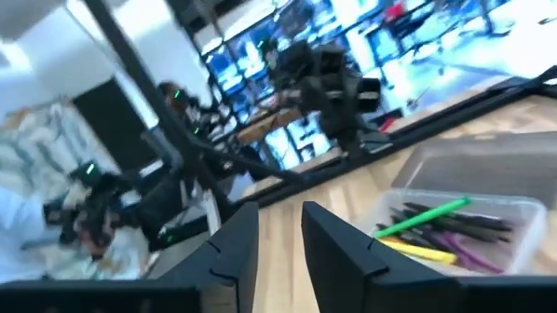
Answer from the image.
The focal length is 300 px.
- Please estimate how far the green pen at [455, 205] lies ahead of the gripper tips along its pointing axis. In m, please. No need to be exact.
- Approx. 0.27 m.
- How should I move, left or right, to get my gripper in line with the green pen at [455, 205]?
- Right.
